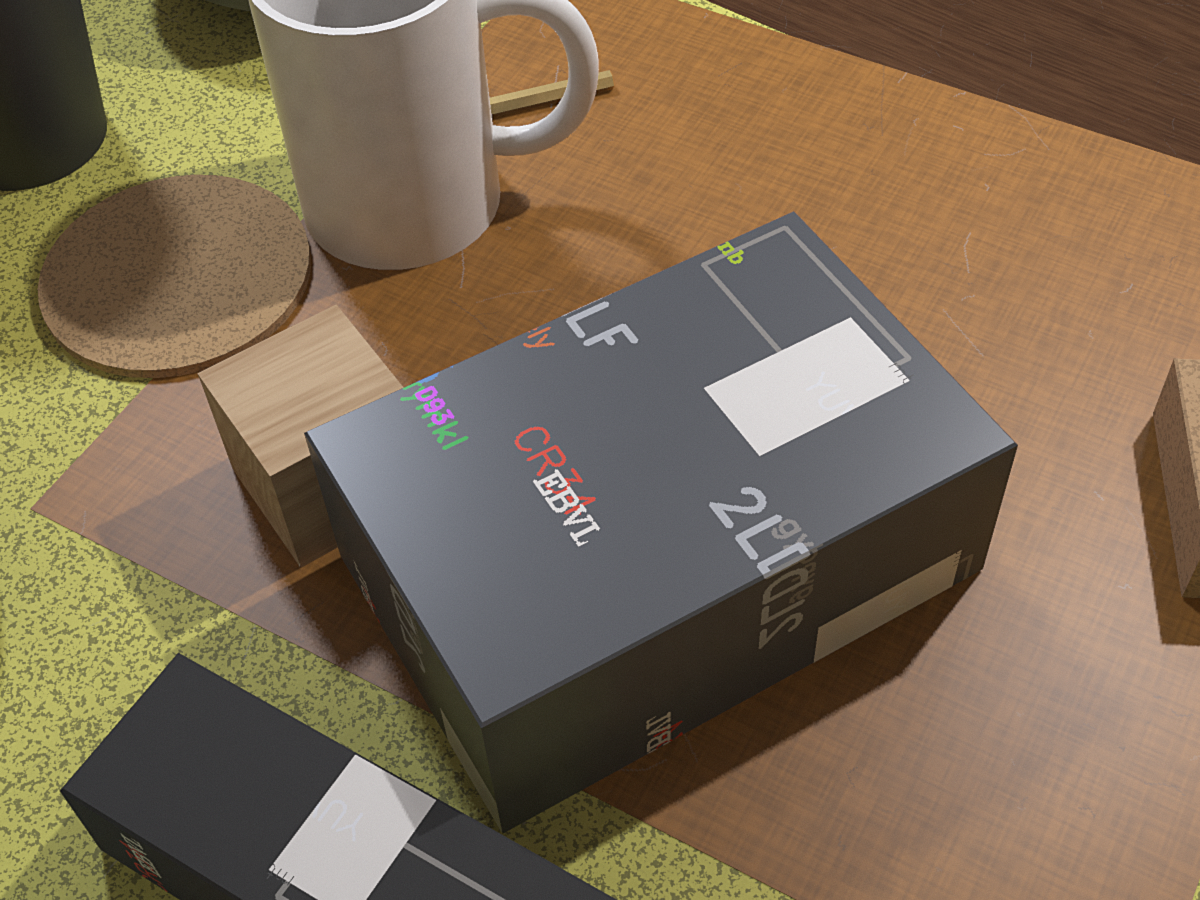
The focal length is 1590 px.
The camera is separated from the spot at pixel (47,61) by 534 mm.
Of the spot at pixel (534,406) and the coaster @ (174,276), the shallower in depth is the spot at pixel (534,406).
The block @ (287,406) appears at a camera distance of 445 mm.
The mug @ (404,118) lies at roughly 489 mm from the camera.
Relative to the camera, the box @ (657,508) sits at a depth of 401 mm.
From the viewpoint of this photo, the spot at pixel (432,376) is 430 mm away.
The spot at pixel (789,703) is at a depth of 433 mm.
